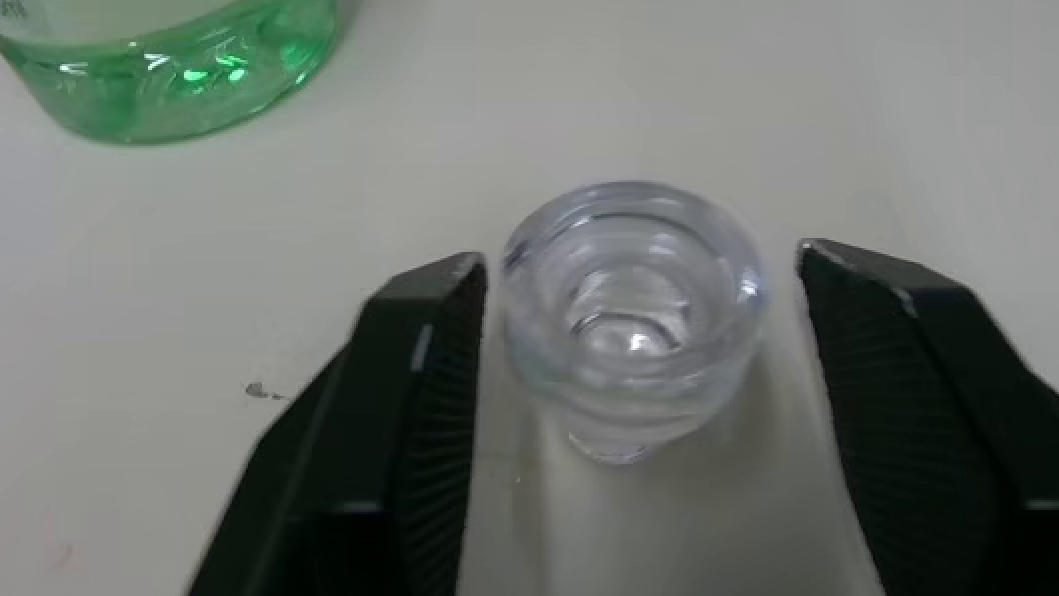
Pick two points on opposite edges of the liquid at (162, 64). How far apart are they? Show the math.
Physical span ≈ 5.7 cm
Edges: (43, 103), (334, 8)
Span in the image = √((334 − 43)² + (103 − 8)²) = 306 px
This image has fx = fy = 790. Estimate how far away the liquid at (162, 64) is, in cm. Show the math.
Distance = focal length × physical span ÷ span in the image = 790 × 5.7 ÷ 306 = 14.7 cm
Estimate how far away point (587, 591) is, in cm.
8.8
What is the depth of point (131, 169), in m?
0.140
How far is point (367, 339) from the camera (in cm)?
7.4
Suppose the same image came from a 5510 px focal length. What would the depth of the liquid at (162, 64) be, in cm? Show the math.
Distance = focal length × physical span ÷ span in the image = 5510 × 5.7 ÷ 306 = 102.6 cm
